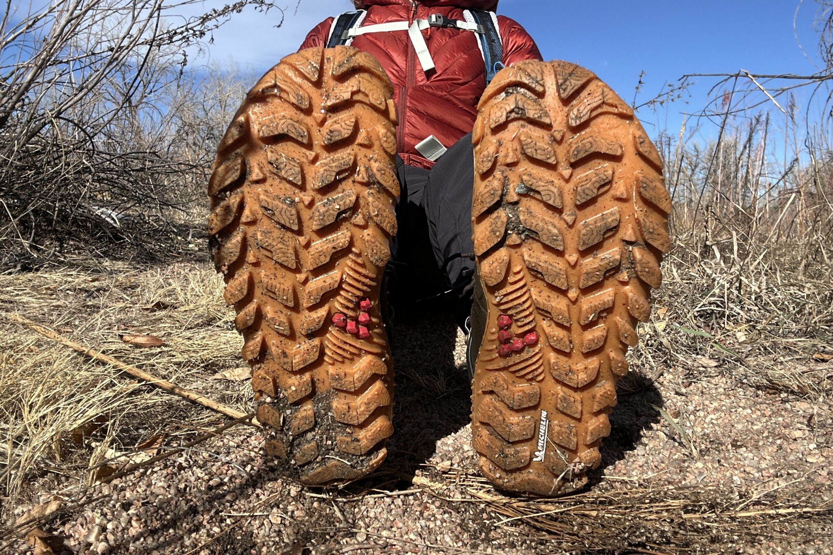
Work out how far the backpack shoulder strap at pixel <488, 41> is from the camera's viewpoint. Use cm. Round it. 142 cm.
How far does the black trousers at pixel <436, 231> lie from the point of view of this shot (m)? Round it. Depth: 1.18 m.
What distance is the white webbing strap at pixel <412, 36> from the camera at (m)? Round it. 1.36 m.
